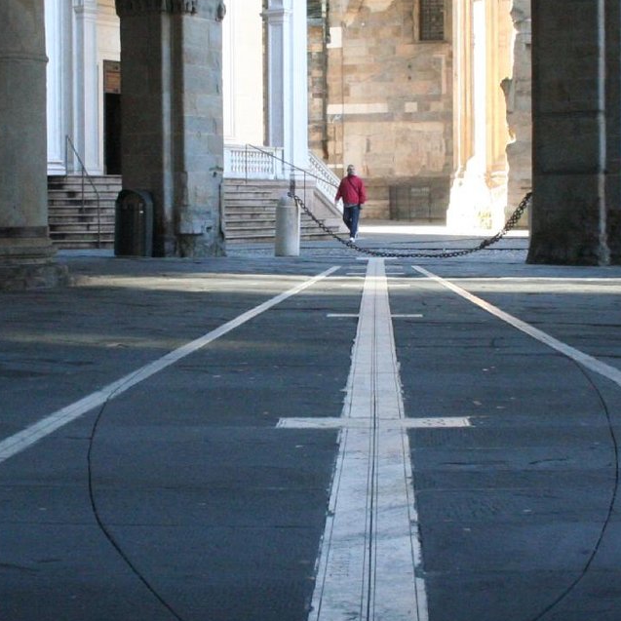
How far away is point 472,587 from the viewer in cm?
280

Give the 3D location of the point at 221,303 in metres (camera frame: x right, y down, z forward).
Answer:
(-0.73, -0.06, 11.05)

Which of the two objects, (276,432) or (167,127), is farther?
(167,127)

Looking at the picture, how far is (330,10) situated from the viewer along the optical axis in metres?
45.7

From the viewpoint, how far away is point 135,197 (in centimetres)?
1971

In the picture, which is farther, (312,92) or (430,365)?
(312,92)

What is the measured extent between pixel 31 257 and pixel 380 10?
34146mm

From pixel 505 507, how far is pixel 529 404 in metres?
1.84

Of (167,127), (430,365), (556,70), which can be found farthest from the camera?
(167,127)

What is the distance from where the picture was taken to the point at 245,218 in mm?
28683

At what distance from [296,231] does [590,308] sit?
36.2 ft

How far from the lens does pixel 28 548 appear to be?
3.17m

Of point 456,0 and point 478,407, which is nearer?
point 478,407

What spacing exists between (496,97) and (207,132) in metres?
17.1

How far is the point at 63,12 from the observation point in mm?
32205

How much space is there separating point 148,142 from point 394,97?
26.2 metres

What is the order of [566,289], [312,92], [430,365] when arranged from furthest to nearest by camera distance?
[312,92], [566,289], [430,365]

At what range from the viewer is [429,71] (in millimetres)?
45176

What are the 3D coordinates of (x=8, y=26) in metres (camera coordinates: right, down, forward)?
(-2.85, -2.67, 12.56)

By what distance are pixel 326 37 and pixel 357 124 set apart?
3.18 meters

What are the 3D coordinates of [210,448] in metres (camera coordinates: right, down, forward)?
(-0.33, 0.46, 4.42)

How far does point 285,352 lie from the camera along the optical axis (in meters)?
7.27

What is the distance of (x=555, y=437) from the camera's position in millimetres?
4570
